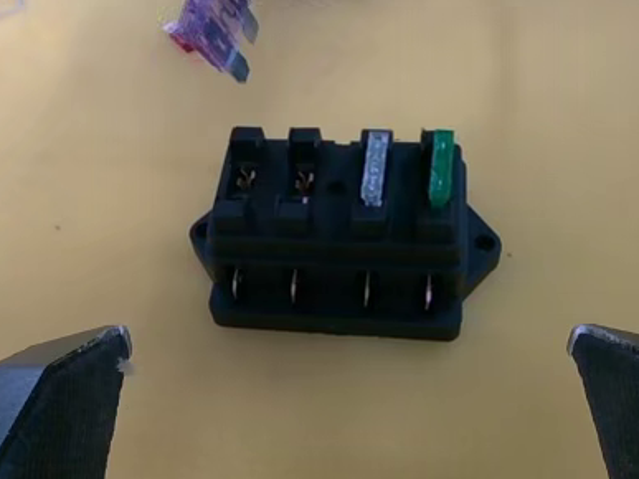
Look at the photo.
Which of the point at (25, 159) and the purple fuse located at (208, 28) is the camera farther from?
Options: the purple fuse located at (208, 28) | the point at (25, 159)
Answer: the point at (25, 159)
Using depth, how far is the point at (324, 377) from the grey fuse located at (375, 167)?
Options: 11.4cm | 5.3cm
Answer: 5.3cm
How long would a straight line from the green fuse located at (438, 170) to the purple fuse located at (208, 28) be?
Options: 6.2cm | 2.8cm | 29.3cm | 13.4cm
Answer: 6.2cm
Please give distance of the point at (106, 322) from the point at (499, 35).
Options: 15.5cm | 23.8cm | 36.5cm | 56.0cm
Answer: 15.5cm
